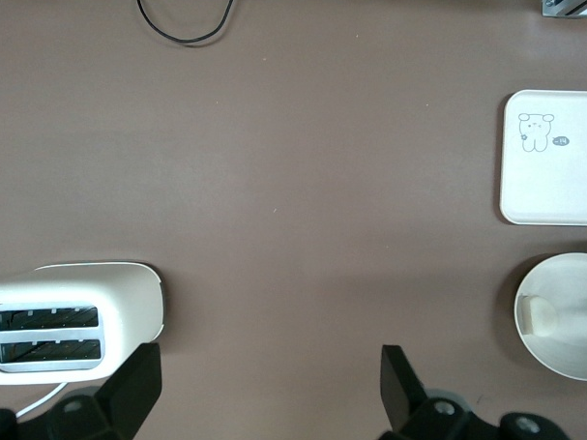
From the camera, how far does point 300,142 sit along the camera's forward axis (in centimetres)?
61.8

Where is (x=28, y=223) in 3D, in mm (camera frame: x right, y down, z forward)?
(-439, 7, 616)

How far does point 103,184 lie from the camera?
0.616 metres

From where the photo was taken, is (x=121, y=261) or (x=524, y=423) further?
(x=121, y=261)

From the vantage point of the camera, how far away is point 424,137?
62.1 centimetres

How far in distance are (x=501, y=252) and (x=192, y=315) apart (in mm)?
533

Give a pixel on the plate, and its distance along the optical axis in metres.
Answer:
(567, 313), 0.635 metres

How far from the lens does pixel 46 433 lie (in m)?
0.096

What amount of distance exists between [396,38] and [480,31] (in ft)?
0.460

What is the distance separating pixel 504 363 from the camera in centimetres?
64.0

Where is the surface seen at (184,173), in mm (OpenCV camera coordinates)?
(-180, -76, 617)

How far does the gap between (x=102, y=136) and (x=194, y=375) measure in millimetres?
427

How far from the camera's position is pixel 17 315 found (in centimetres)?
48.5

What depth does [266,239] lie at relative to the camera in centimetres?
62.3

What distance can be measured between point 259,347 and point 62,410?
554mm

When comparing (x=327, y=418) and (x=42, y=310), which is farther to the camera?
(x=327, y=418)

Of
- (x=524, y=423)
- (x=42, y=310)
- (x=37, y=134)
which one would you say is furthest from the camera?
(x=37, y=134)

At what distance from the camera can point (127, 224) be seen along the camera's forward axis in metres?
0.619
